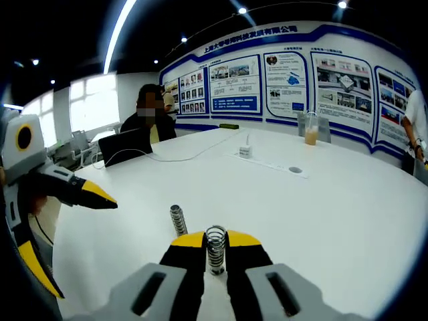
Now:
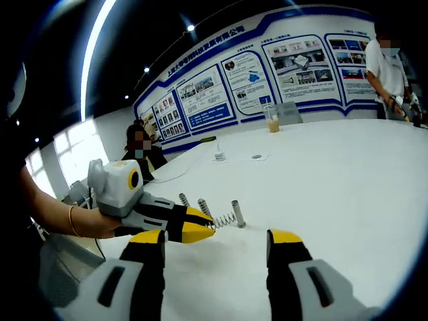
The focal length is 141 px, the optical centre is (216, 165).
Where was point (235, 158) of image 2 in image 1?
[266, 162]
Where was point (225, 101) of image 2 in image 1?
[256, 95]
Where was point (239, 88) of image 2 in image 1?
[275, 86]
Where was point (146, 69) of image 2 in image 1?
[184, 40]
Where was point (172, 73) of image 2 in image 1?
[209, 51]
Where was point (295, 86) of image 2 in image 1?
[333, 105]
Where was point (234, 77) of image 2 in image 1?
[273, 74]
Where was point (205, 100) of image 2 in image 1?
[235, 87]
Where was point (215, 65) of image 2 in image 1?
[256, 55]
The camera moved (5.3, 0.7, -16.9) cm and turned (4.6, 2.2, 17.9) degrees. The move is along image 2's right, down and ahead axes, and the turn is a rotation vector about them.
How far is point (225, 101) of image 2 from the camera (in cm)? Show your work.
Match in image 1: (256, 95)
Lens distortion: too large to triangulate
Estimated depth: about 232.8 cm
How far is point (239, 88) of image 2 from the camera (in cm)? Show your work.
Match in image 1: (275, 86)
Lens distortion: too large to triangulate
Estimated depth: about 205.9 cm
